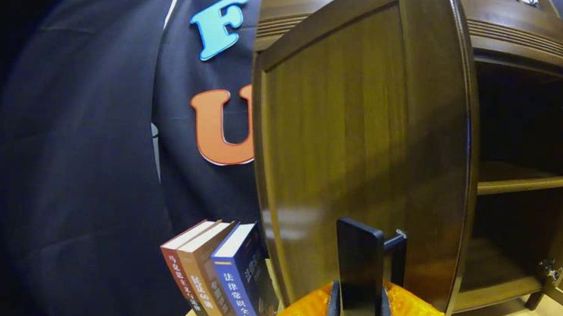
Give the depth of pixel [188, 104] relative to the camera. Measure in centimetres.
Pixel [188, 104] lies at roughly 78.6 cm from the camera.

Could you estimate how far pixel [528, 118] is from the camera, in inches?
Relative to the camera, pixel [528, 118] sits at a depth of 12.2 in.

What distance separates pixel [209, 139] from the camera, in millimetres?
The distance between the lens and pixel [209, 139] is 783 mm.

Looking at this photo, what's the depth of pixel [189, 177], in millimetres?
Measured from the camera, pixel [189, 177] is 823 mm away.

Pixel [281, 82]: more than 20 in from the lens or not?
no

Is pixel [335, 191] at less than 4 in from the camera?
no

